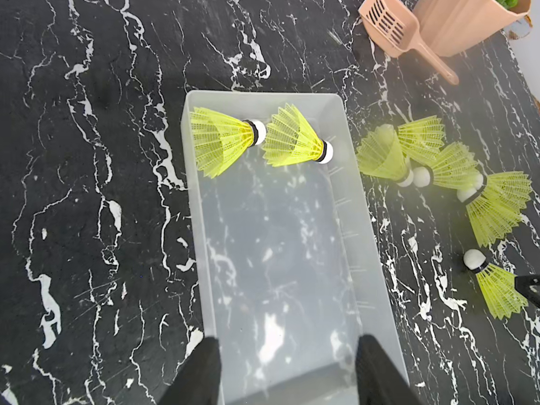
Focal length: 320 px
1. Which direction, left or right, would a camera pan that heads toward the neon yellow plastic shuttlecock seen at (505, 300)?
Right.
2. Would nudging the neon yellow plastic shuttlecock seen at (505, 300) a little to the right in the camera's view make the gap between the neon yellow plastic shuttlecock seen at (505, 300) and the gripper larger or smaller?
Larger.
